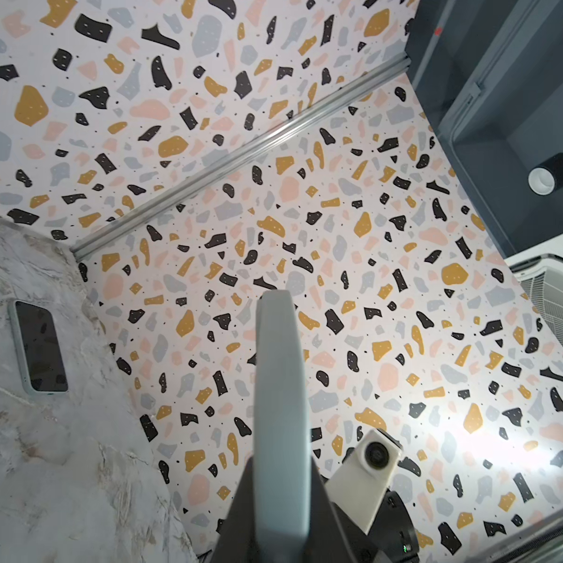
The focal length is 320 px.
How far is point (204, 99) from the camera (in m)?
0.616
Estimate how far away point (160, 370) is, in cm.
76.9
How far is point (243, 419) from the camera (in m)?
0.749
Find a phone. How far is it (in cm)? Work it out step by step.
Pixel: (43, 374)
Endpoints: (29, 303), (47, 393)
Size in pixels = sqrt((47 - 29)^2 + (393 - 303)^2) = 92 px
Physical size ≈ 14.8 cm
Distance = focal length * physical size / size in pixels = 320 * 14.8 / 92 = 51.5 cm
